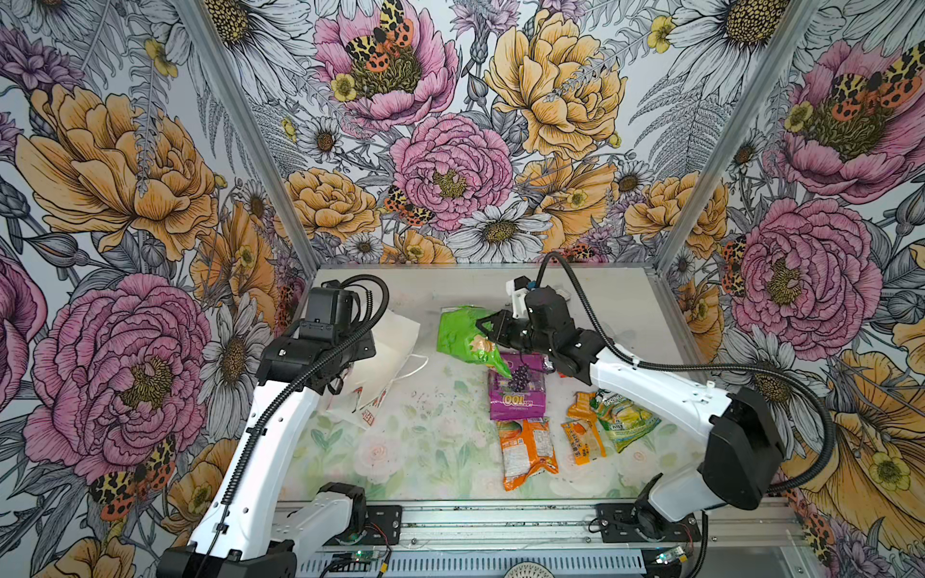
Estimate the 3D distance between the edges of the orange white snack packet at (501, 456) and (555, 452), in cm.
12.8
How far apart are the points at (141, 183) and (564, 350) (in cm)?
76.2
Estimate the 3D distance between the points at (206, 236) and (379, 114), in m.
0.47
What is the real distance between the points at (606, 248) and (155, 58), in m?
1.20
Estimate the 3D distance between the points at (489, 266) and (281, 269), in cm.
64.9
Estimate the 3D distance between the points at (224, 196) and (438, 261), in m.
0.62
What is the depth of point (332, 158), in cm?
96.9
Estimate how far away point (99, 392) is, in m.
0.55
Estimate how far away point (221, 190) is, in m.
0.81
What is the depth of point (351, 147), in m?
0.95
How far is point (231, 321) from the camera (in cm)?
84.9
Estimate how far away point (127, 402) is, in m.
0.59
